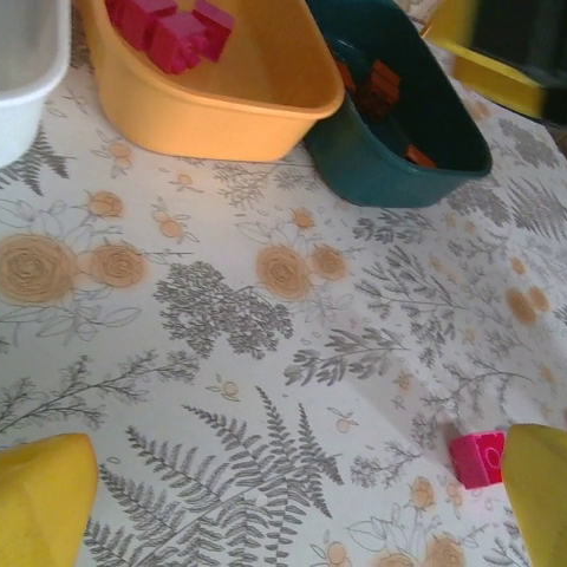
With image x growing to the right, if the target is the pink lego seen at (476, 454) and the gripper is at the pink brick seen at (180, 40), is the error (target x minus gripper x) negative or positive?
Positive
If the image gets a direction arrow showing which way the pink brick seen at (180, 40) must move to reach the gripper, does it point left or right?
Right
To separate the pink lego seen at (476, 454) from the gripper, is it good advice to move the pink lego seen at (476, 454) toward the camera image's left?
No
